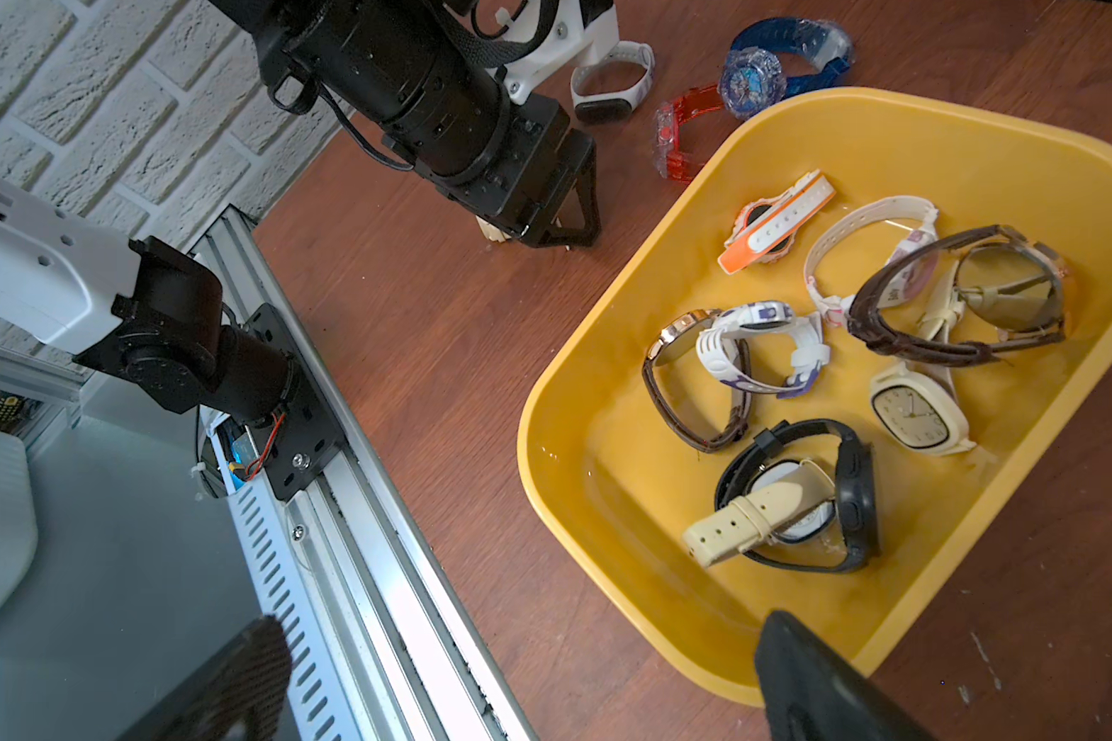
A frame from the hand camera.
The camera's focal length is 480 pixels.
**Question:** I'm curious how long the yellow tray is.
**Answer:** Around 24.1 centimeters.

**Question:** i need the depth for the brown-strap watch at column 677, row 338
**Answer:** Around 25.9 centimeters.

